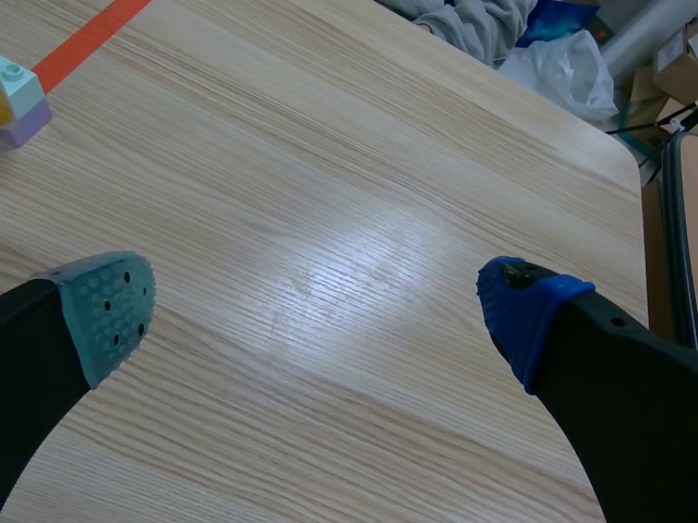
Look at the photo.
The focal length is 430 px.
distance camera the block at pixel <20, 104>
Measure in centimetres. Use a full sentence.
The estimated depth of the block at pixel <20, 104> from the camera is 25.5 centimeters.
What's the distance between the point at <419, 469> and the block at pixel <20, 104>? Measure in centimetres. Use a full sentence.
A string stretched from the point at <419, 469> to the block at pixel <20, 104> would measure 33.8 centimeters.
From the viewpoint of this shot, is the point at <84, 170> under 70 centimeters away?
Yes
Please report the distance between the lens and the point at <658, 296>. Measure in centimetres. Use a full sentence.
Relative to the camera, the point at <658, 296> sits at a depth of 42.8 centimeters.
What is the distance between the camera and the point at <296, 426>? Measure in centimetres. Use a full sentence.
Measured from the camera, the point at <296, 426> is 26.1 centimeters away.
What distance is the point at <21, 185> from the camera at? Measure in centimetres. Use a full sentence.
The z-distance from the camera to the point at <21, 185> is 26.3 centimeters.
